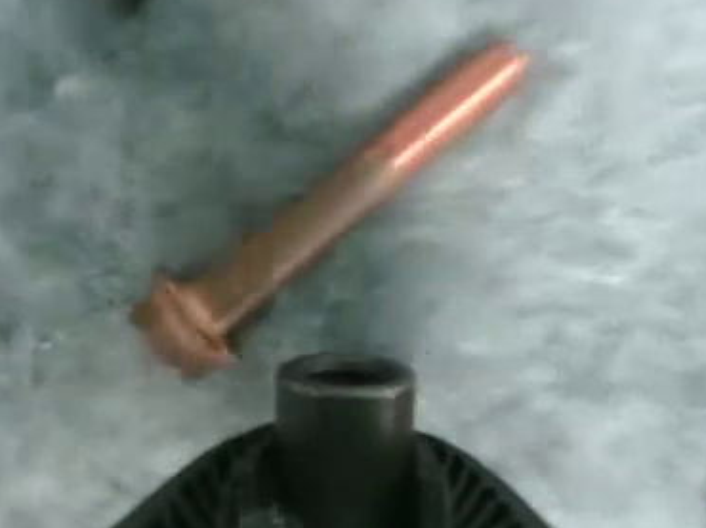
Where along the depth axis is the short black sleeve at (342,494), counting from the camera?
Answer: 0.112m
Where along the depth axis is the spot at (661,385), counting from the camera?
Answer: 0.141m
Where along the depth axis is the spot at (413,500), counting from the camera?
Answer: 0.117m
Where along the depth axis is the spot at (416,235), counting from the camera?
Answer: 0.142m
